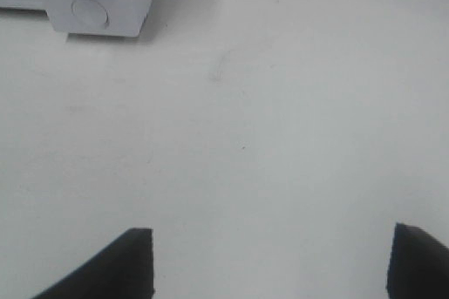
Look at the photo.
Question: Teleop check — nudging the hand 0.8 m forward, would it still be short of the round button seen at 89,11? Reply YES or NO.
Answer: NO

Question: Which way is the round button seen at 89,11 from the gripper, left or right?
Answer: left

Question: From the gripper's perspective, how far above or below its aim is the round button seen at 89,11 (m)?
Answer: up: 0.039 m

